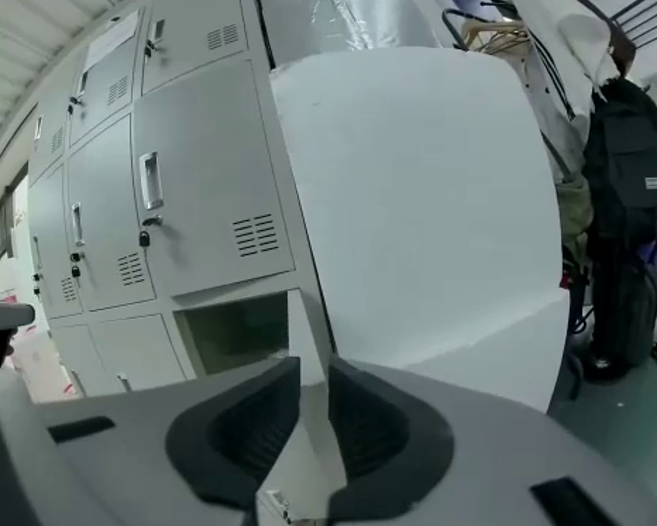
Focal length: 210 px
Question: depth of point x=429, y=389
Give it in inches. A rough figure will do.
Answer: 3

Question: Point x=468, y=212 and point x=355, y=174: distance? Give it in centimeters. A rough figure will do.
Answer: 19

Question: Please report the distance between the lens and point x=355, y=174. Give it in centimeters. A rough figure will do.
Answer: 29

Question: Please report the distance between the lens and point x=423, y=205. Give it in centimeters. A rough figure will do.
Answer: 30

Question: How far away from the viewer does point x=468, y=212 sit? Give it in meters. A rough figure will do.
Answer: 0.31

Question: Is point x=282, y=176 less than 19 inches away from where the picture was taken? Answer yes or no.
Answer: Yes.

